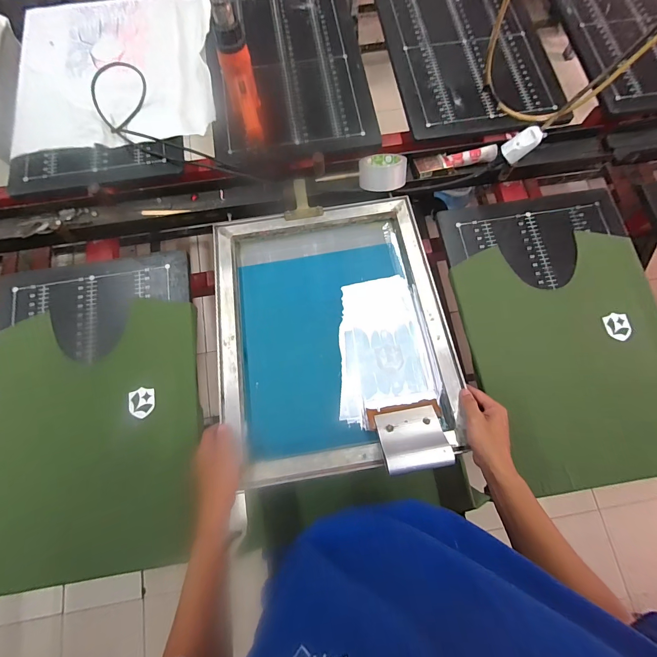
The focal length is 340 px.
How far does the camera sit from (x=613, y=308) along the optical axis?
26.48 inches

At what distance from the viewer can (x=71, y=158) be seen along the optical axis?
2.561ft

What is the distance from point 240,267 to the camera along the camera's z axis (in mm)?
696

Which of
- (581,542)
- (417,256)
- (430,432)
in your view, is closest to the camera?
(430,432)

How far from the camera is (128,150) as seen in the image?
786 mm

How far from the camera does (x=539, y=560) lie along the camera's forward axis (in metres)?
0.421

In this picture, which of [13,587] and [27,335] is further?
[27,335]

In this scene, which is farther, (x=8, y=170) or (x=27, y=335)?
(x=8, y=170)

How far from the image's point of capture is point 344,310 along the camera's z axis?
2.139 feet

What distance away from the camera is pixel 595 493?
128.5cm

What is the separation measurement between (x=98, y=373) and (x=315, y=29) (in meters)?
0.988

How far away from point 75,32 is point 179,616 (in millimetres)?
1304

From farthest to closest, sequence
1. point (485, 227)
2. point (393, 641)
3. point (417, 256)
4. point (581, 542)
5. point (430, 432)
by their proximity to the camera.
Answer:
1. point (581, 542)
2. point (485, 227)
3. point (417, 256)
4. point (430, 432)
5. point (393, 641)

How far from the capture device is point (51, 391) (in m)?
0.647

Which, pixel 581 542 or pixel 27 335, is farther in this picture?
pixel 581 542

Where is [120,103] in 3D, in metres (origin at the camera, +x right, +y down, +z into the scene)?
(-0.490, -0.528, 0.788)

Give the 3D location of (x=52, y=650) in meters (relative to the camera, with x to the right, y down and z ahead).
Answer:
(-0.953, 1.111, 1.158)

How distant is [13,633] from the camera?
1170 mm

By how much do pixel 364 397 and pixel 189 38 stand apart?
3.348 feet

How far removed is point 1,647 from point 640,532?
90.54 inches

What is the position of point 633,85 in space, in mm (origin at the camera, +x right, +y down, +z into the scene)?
(732, -584, 804)

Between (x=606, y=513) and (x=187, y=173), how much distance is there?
5.878 feet

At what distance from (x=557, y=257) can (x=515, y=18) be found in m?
0.667
